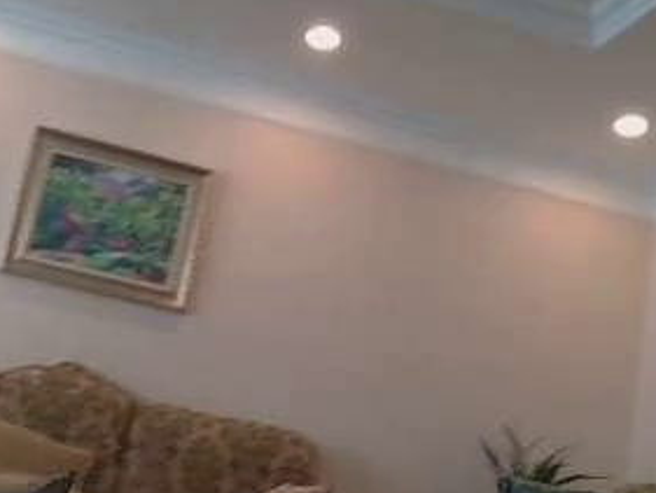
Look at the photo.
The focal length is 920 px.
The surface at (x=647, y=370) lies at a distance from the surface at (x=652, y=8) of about 185 centimetres.
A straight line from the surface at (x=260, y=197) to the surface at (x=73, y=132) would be 85 centimetres long.
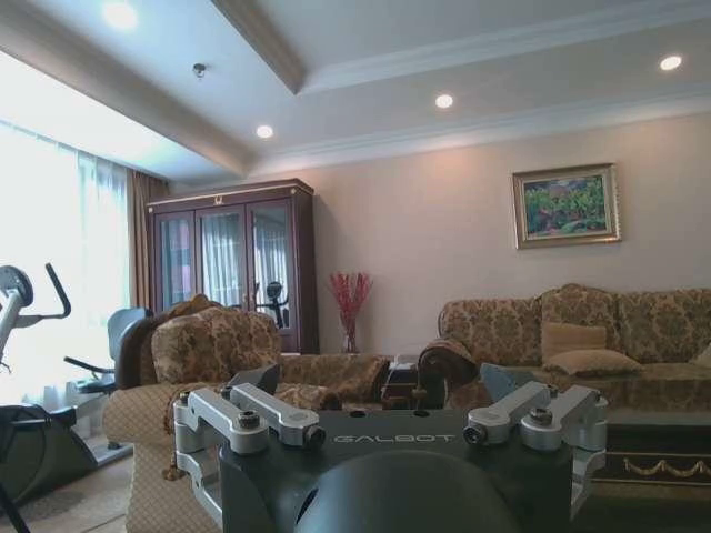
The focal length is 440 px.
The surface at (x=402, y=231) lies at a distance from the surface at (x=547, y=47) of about 174 centimetres.
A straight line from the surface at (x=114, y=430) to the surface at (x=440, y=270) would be 272 centimetres long.
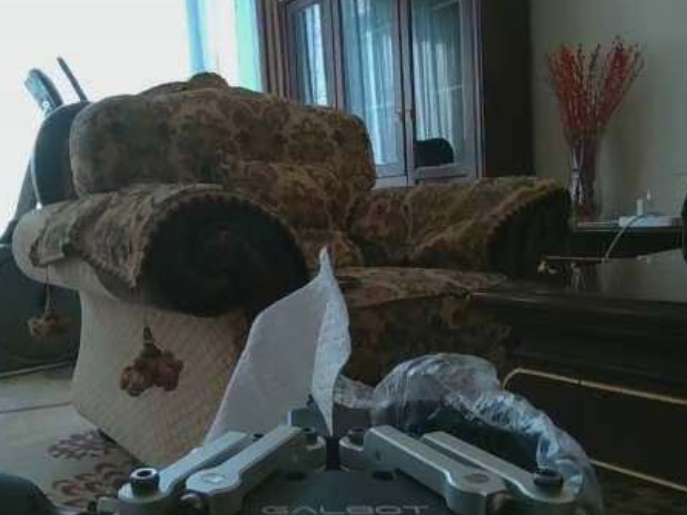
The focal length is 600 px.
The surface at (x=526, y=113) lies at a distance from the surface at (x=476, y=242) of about 174 centimetres.
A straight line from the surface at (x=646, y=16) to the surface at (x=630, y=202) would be 77 centimetres long.
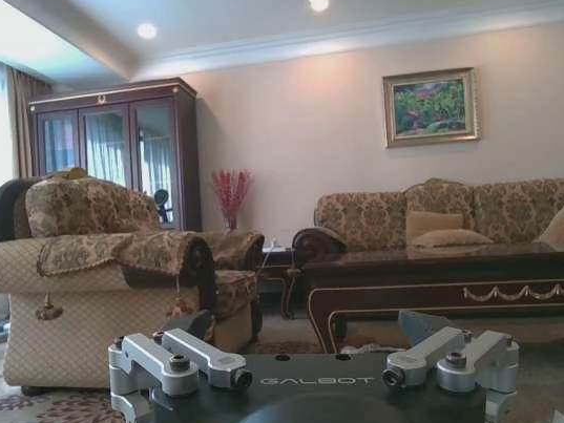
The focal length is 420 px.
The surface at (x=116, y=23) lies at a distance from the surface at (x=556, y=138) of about 381 centimetres.
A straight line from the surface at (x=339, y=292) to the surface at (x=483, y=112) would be 271 centimetres long.
